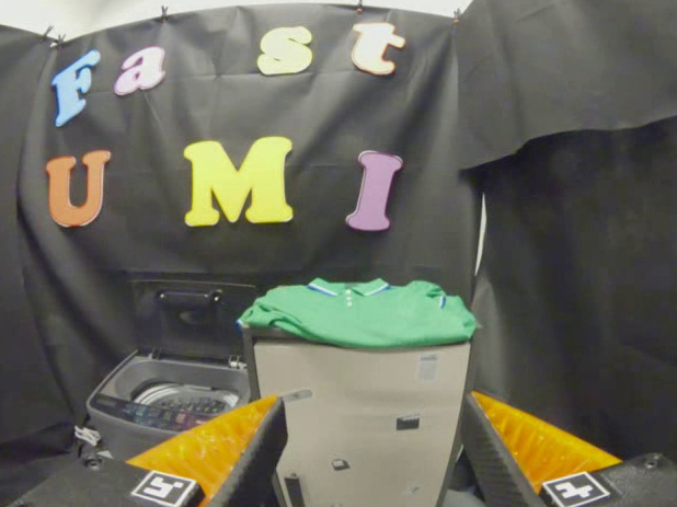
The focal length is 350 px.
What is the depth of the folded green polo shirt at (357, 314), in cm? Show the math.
True span ≈ 40.1 cm
Edge pixels: (242, 314), (471, 314)
Apparent span = 471 - 242 = 229 px
Distance from the camera = focal length * true span / apparent span = 350 * 40.1 / 229 = 61.3 cm
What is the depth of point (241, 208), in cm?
106.9
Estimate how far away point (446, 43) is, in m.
1.084
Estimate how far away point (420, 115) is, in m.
1.136
